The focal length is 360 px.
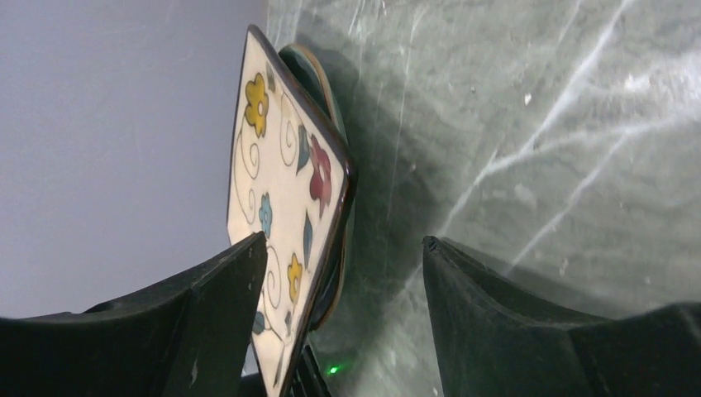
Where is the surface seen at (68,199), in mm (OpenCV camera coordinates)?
(-357, 4, 438)

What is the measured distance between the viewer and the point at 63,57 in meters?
0.375

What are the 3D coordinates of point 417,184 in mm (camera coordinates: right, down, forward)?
(27, -6, 159)

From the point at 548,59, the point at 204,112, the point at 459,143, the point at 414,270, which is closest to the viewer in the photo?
the point at 548,59

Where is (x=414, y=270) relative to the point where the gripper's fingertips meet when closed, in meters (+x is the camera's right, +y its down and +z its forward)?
(0.032, 0.015, 0.016)

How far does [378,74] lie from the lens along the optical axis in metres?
0.184

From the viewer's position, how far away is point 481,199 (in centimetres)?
12.7

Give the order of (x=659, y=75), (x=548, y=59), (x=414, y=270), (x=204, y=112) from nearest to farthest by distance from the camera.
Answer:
(x=659, y=75) → (x=548, y=59) → (x=414, y=270) → (x=204, y=112)

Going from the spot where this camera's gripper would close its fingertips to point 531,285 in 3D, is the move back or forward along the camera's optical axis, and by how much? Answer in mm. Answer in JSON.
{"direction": "back", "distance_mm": 39}

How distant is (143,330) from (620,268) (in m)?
0.106

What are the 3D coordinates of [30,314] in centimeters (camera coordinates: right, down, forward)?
(-44.5, 16.0, 48.4)

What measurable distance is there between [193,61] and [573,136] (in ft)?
1.445

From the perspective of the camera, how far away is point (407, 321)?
0.566ft

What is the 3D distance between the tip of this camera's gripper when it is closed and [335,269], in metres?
0.041

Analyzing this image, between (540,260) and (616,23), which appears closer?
(616,23)

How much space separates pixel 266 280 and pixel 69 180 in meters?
0.325

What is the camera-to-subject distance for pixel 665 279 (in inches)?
3.12

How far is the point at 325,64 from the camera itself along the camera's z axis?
0.805 feet

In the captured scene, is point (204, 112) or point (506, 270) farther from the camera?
point (204, 112)

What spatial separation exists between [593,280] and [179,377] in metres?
0.103

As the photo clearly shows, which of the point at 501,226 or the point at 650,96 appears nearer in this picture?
the point at 650,96

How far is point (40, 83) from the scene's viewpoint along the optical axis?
1.235ft

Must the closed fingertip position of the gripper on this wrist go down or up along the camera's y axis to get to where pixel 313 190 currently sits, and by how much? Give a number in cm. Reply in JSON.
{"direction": "up", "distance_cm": 2.2}

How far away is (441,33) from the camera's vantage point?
14.1 centimetres

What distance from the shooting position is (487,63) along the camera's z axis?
0.121 metres

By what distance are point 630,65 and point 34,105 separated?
0.515m
